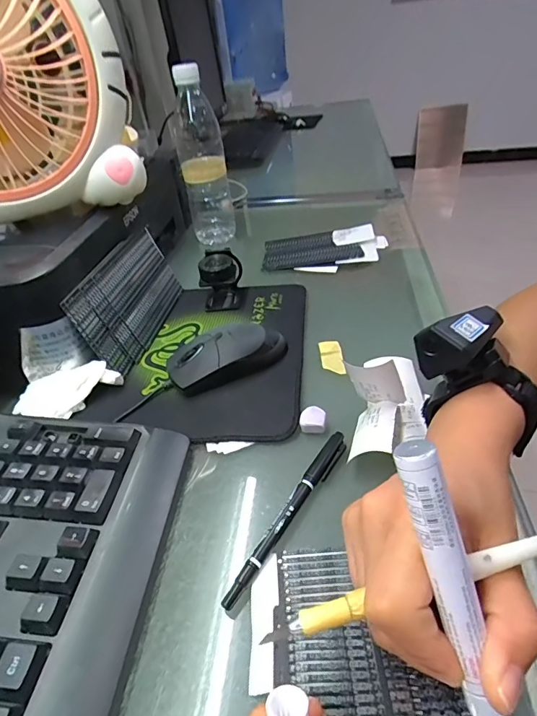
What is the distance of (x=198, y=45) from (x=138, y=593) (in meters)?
1.361

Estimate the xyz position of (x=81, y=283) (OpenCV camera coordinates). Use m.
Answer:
(-0.168, -0.067, 0.382)

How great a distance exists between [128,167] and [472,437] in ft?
1.290

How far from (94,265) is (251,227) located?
1.708 feet

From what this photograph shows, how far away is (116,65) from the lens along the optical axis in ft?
1.294

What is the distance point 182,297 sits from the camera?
0.530 meters

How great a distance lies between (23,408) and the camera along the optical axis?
1.235 feet

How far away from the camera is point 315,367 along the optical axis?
0.398 metres

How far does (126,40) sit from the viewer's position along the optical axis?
1441 millimetres

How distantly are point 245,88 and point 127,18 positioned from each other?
434 millimetres

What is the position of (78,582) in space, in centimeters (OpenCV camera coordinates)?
(-10.6, 12.5, 23.7)

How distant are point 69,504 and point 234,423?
5.11 inches

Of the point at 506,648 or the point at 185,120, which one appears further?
the point at 185,120

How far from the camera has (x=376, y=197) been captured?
78.1 cm

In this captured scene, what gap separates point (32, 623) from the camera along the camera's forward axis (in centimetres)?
21.5

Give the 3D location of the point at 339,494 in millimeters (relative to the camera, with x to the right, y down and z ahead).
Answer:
(47, 90, 281)

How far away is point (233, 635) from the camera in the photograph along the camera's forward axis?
0.744ft

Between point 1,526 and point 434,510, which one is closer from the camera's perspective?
point 434,510

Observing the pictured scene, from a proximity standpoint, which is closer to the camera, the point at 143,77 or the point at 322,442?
the point at 322,442

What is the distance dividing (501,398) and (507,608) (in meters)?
0.128

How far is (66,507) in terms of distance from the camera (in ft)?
0.863

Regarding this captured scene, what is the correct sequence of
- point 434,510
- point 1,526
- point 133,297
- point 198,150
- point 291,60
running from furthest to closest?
point 291,60 → point 198,150 → point 133,297 → point 1,526 → point 434,510

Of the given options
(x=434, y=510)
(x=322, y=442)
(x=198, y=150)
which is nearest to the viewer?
(x=434, y=510)
